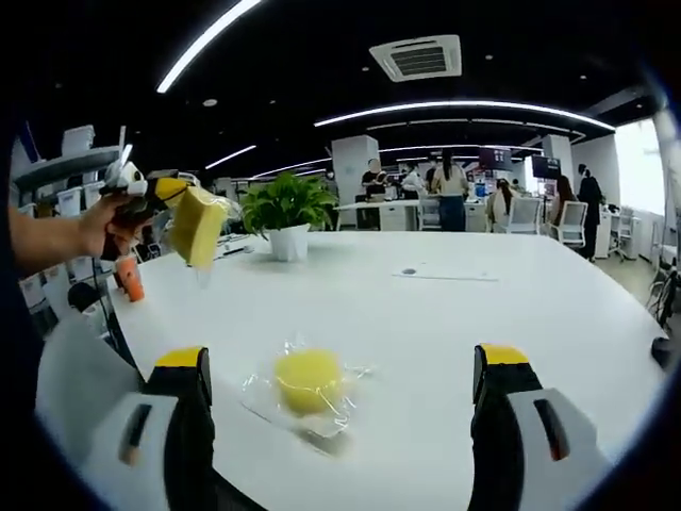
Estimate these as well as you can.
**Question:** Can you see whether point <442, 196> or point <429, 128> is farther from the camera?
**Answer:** Point <429, 128>.

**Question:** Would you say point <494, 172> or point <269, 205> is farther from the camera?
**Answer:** Point <494, 172>.

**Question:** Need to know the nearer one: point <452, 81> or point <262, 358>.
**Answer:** Point <262, 358>.

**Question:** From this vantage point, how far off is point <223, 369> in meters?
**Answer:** 0.27 metres.

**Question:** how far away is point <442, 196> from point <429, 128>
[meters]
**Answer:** 3.81 metres.

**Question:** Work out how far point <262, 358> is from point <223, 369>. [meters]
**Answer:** 0.07 metres.

